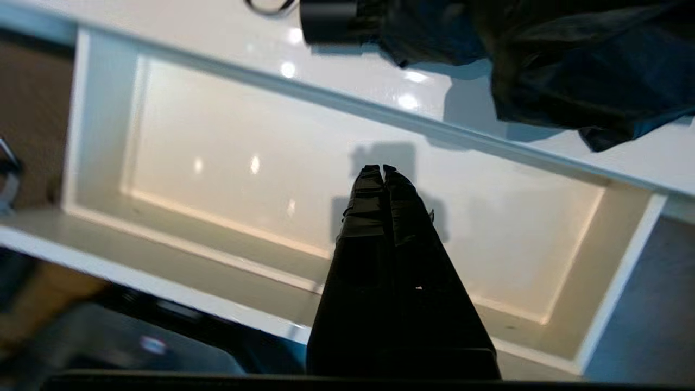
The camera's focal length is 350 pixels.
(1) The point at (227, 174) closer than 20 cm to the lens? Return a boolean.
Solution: False
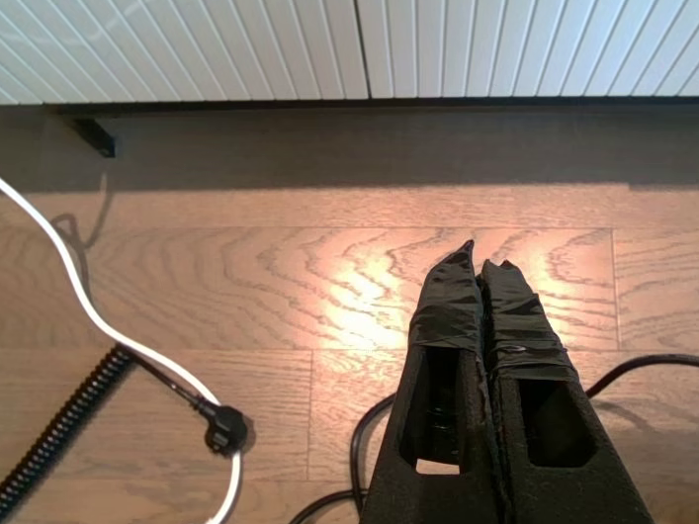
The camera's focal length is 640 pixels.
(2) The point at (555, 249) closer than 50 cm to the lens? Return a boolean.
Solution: False
